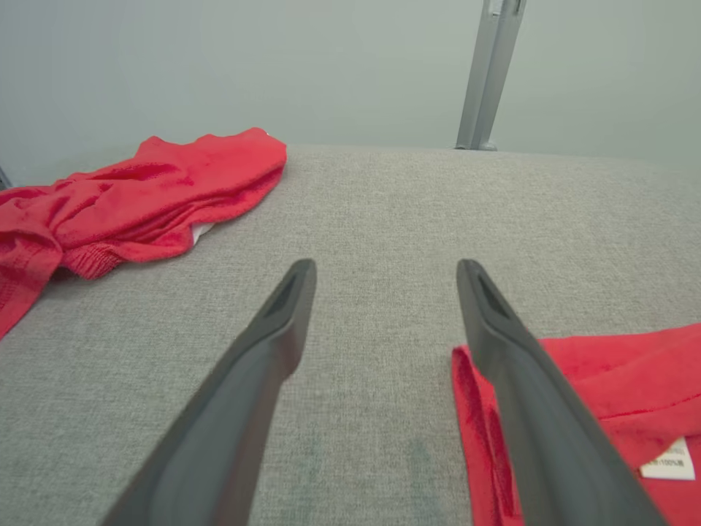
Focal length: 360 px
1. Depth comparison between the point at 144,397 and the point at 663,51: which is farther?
The point at 663,51.
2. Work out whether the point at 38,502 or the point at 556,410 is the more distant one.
The point at 38,502.
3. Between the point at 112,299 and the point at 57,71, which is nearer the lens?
The point at 112,299.
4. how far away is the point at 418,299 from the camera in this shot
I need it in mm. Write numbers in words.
Two hundred twenty-one millimetres.
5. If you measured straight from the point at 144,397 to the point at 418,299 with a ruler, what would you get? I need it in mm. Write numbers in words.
One hundred fifty-four millimetres.
